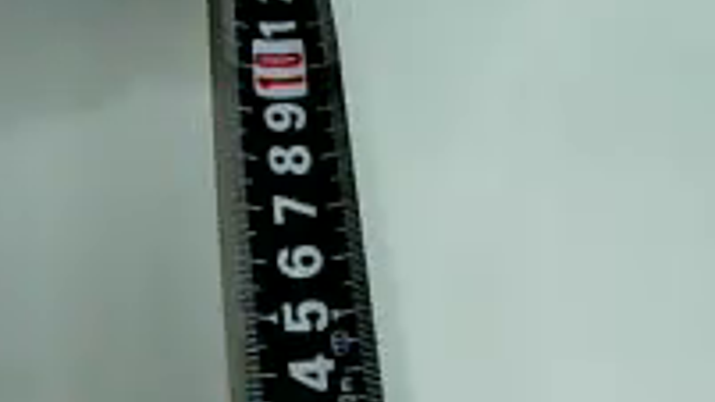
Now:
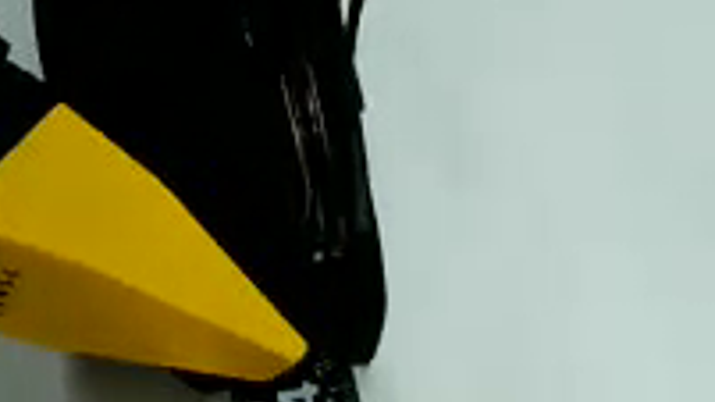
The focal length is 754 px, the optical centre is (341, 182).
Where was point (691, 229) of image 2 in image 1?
out of view
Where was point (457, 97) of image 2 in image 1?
out of view
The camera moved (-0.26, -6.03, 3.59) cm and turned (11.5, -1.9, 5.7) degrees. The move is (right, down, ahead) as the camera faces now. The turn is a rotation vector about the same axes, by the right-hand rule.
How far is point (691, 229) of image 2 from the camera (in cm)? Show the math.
Same point in image 1: out of view, so can't triangulate
Depth ~ 15.7 cm
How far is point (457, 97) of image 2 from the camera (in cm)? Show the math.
Same point in image 1: out of view, so can't triangulate
Depth ~ 18.2 cm
